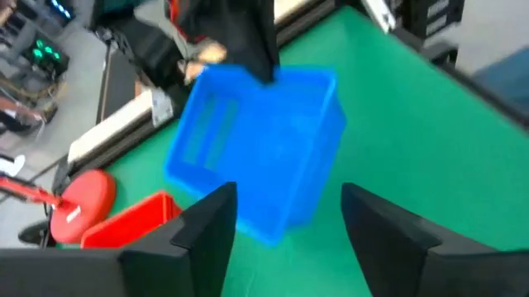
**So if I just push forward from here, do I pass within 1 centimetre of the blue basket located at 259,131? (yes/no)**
No.

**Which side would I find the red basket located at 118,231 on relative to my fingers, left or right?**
left

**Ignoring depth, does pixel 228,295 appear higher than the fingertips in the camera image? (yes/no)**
No.

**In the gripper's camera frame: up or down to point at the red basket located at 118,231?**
down

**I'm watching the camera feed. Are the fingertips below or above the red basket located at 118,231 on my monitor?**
Above.

